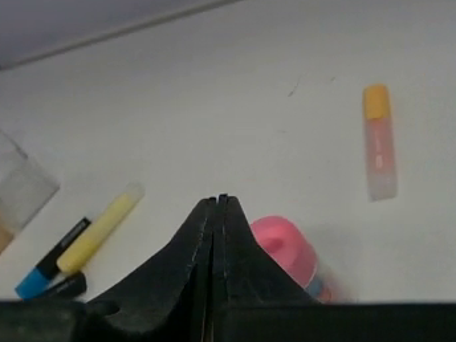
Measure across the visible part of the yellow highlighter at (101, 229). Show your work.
Actual size ≈ 11.8 cm
Opposite edges: (63, 270), (142, 186)
Size in pixels = √((142 - 63)² + (270 - 186)²) = 115 px
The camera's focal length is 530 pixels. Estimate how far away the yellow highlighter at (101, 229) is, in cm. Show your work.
Distance = focal length · actual size / size in pixels = 530 · 11.8 / 115 = 54.4 cm
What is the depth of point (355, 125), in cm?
49.2
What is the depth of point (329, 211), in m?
0.449
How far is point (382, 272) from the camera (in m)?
0.395
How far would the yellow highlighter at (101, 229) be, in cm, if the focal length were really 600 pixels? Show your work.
Distance = focal length · actual size / size in pixels = 600 · 11.8 / 115 = 61.6 cm
